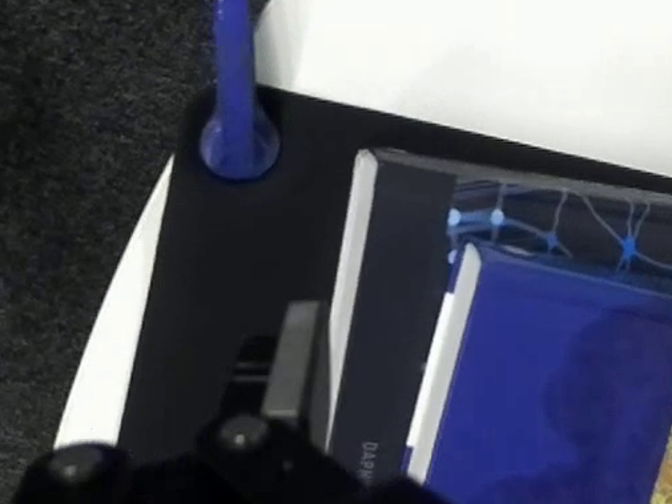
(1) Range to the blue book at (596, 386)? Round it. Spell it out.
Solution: Thirty centimetres
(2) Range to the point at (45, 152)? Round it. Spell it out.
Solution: One hundred six centimetres
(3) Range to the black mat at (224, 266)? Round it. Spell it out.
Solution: Thirty-six centimetres
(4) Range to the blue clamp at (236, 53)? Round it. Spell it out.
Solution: Thirty-two centimetres
